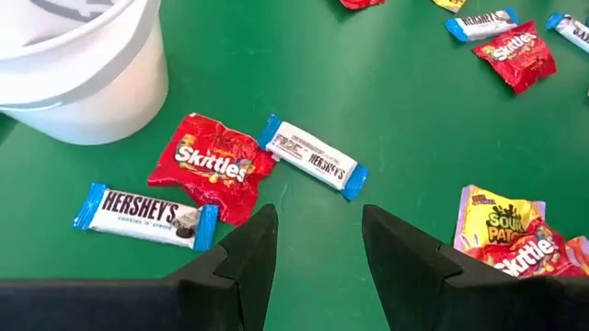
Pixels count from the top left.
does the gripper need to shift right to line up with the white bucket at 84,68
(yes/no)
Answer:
no
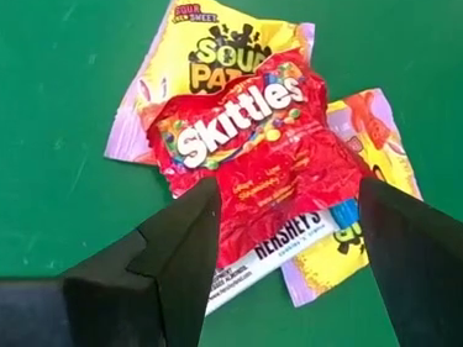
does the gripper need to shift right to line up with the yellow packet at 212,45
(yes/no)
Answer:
no
